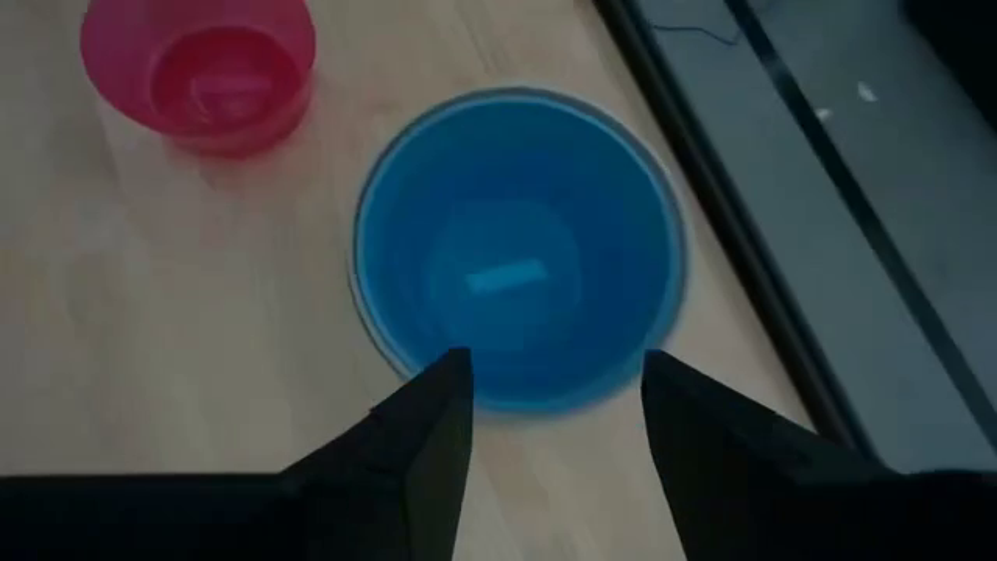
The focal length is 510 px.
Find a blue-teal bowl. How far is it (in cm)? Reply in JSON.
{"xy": [521, 248], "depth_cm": 30.4}
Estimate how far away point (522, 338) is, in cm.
29.5
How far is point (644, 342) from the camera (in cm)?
24.3
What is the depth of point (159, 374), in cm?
27.5
